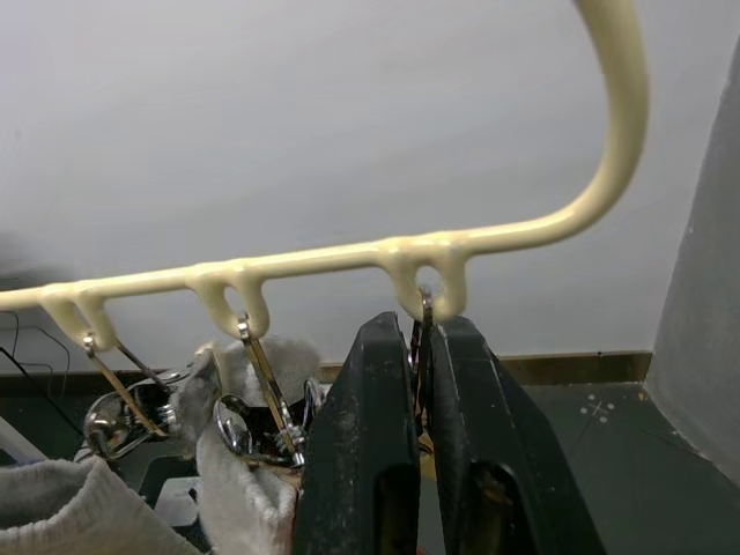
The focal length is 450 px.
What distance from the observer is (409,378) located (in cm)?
7.5

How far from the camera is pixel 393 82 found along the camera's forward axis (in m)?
0.711

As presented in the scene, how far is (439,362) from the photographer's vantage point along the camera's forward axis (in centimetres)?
7.9

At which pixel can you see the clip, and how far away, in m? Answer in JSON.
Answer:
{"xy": [423, 331], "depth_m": 0.088}

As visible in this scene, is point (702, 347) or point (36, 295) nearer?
point (36, 295)

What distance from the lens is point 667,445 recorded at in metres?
0.886

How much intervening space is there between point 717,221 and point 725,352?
22.7 centimetres

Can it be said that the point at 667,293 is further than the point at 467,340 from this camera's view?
Yes

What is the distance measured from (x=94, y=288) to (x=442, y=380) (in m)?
0.082

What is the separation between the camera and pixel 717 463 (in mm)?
842

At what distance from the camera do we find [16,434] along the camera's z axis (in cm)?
93.3

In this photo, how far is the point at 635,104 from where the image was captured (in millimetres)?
80

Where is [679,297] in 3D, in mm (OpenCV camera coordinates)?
(599, 50, 862)

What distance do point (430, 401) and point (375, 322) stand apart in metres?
0.019

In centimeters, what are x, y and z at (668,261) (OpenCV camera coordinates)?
(57.2, -1.9, 85.2)

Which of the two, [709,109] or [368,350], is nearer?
[368,350]

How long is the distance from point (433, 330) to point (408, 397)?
0.019 m

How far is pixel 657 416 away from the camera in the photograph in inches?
36.75
